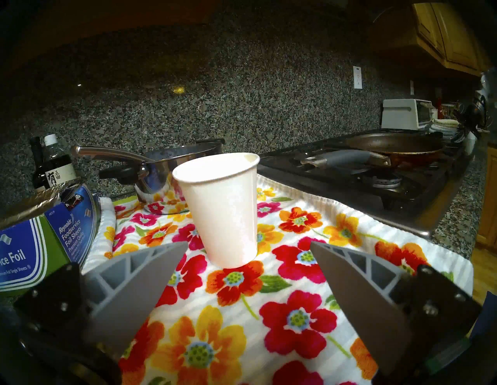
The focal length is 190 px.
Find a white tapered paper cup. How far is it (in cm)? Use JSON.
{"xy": [218, 185], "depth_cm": 14.9}
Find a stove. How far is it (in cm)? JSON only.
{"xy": [408, 197], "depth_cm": 23.0}
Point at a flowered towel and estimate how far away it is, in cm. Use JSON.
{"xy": [264, 321], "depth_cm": 13.1}
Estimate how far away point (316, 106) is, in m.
0.77
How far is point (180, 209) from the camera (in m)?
0.34
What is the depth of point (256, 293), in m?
0.16
